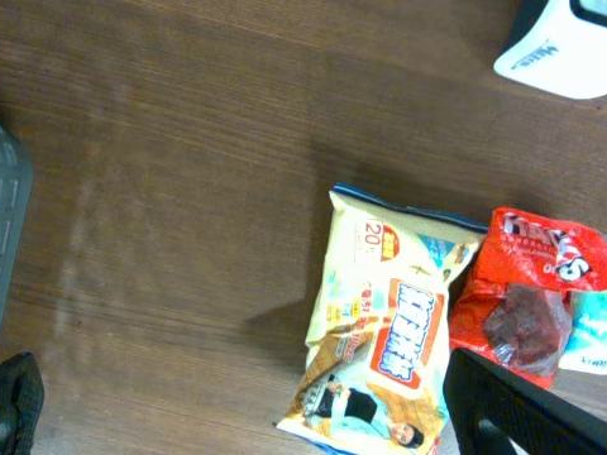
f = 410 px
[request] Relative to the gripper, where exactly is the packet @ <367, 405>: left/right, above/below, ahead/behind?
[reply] 3.7 inches right, then 7.4 inches down, then 6.0 inches forward.
